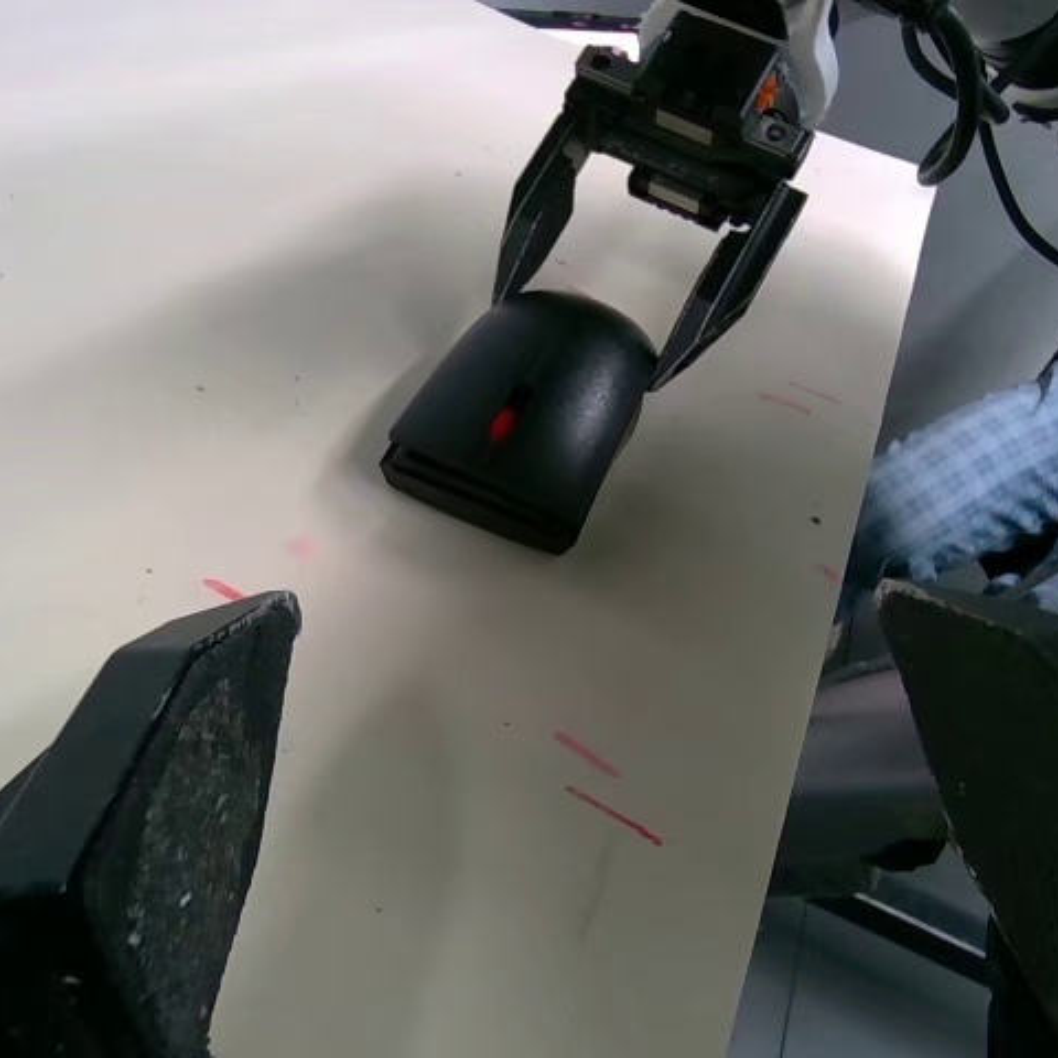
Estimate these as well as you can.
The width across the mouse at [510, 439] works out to 0.06 m.
